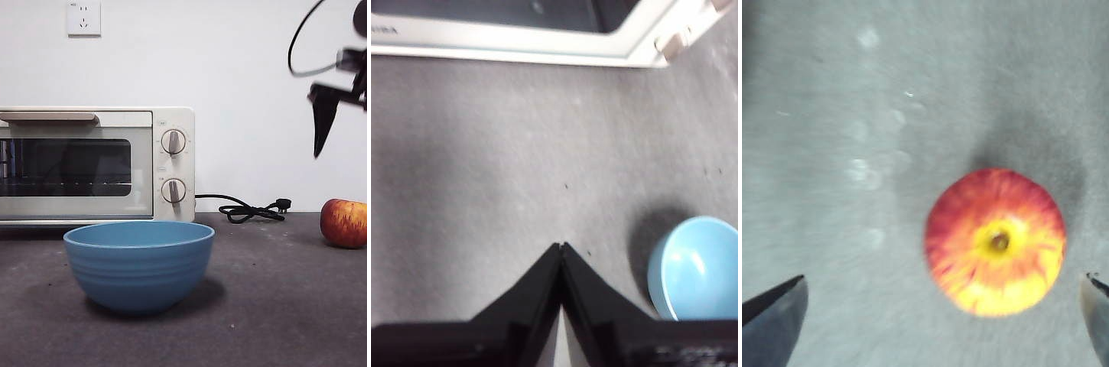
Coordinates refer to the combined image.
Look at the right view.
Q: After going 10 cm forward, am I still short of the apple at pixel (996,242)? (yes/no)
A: no
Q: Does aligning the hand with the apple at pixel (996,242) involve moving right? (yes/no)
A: yes
